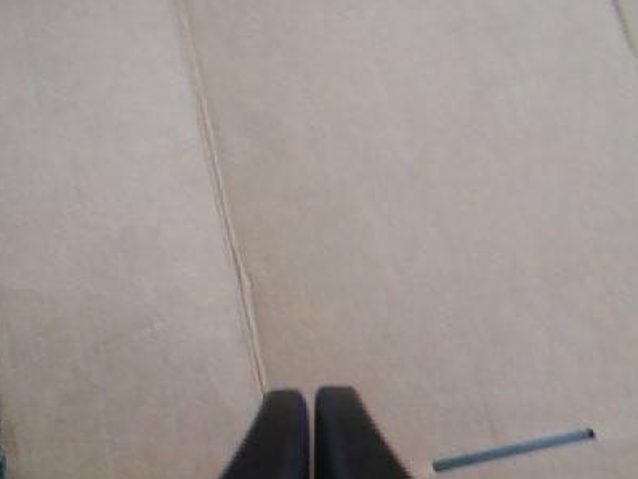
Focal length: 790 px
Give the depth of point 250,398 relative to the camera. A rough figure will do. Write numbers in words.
thirty-one centimetres
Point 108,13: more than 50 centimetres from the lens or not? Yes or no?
no
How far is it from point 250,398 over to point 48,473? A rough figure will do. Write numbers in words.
eight centimetres
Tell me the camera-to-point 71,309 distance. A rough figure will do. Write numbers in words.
thirty-two centimetres
